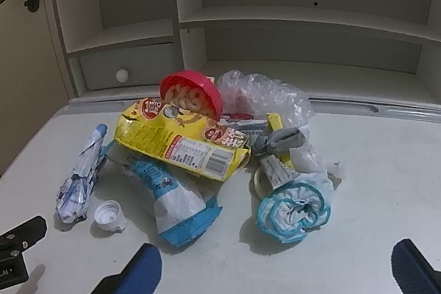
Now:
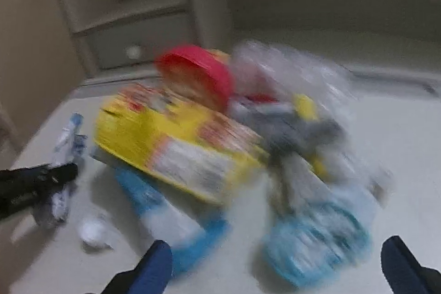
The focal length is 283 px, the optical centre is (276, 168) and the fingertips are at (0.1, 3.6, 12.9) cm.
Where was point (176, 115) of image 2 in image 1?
[183, 121]
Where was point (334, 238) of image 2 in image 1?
[305, 207]
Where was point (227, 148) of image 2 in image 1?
[227, 144]
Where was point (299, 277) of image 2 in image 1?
[280, 232]
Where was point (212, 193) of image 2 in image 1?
[219, 175]
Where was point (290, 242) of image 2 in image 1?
[274, 209]
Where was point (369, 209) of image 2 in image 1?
[328, 187]
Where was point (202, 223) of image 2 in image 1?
[206, 202]
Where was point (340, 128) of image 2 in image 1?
[303, 136]
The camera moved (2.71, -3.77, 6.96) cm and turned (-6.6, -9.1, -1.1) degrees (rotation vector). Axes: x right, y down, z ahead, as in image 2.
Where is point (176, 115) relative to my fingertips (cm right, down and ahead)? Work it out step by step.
Match in image 1: (183, 121)
Lens distortion: small
Without the rotation = (183, 121) rotated by (6.6, 9.1, 1.1) degrees = (230, 88)
Shift in x = 230 - 176 = 54 px
Pixels from centre = 230 - 276 = -46 px
Depth = (focal length × move right - pixels from centre × move ahead) / shift = (283 × 2.71 - (-46) × 6.96) / 54 = (766.93 - (-320.16)) / 54 = 1087.09 / 54 = 20.1 cm
Right of the camera ≈ -7.6 cm
Down from the camera ≈ -4.0 cm
From the fingertips = (right, down, depth) - fingertips = (-7.6, -4.0, 20.1) - (0.1, 3.6, 12.9) = (-7.7, -7.6, 7.2) cm
Would the fingertips close on that exact spot? no
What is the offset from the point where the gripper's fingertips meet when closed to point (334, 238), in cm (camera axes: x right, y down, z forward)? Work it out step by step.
Match in image 1: (305, 207)
Lens distortion: small
Without the rotation = (305, 207) rotated by (6.6, 9.1, 1.1) degrees = (351, 176)
Shift in y = 176 - 238 = -62 px
Pixels from centre = 176 - 168 = 8 px
Depth = (focal length × move down - pixels from centre × move ahead) / shift = (283 × (-3.77) - 8 × 6.96) / (-62) = (-1066.91 - 55.68) / (-62) = -1122.59 / (-62) = 18.1 cm
Right of the camera = (x - centre x) × depth / focal length = (334 - 276) × 18.1 / 283 = 3.7 cm
Down from the camera = (y - centre y) × depth / focal length = (238 - 168) × 18.1 / 283 = 4.5 cm
From the fingertips = (right, down, depth) - fingertips = (3.7, 4.5, 18.1) - (0.1, 3.6, 12.9) = (3.6, 0.9, 5.2) cm
Would the fingertips close on that exact spot? no
